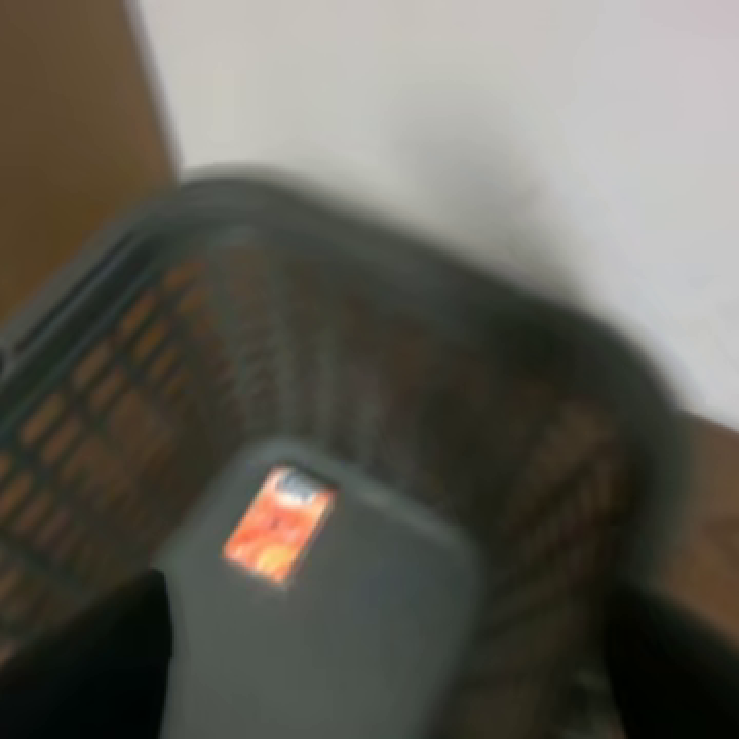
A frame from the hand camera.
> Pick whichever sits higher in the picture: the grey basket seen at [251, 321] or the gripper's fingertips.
the grey basket seen at [251, 321]
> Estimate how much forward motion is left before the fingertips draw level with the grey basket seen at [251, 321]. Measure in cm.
30.8 centimeters
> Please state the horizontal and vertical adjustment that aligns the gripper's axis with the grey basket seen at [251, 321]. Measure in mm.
80 millimeters left; 81 millimeters down
